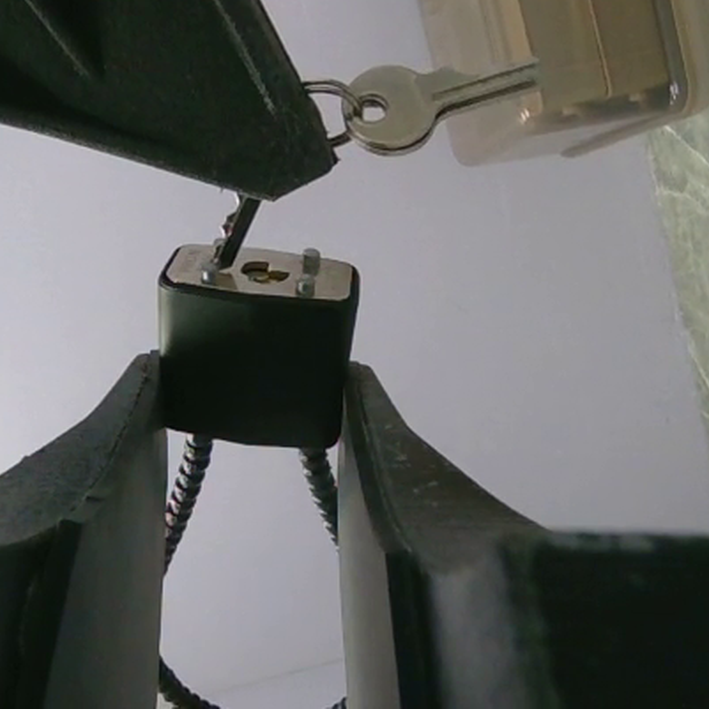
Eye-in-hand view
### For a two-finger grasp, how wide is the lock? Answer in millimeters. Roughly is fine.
~32 millimeters

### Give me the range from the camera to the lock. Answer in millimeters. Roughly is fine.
~125 millimeters

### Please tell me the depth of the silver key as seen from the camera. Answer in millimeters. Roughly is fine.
~123 millimeters

